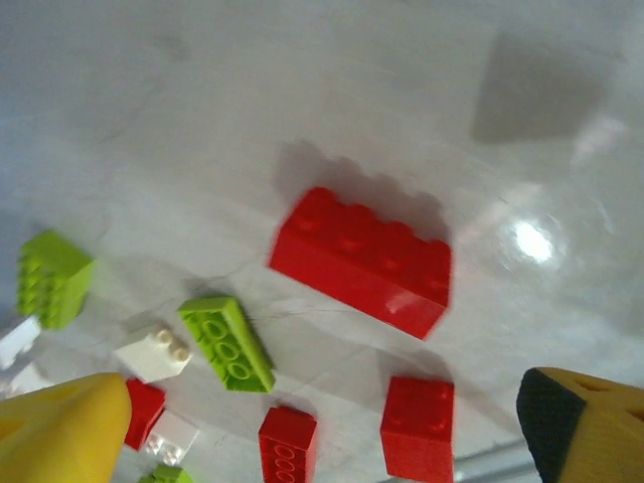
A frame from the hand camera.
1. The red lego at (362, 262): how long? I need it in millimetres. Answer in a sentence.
Taking its longest dimension, the red lego at (362, 262) measures about 61 mm.
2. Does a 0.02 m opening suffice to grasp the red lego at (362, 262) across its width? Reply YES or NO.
NO
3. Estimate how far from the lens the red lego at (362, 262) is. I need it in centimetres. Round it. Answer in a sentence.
The estimated depth of the red lego at (362, 262) from the camera is 13 cm.
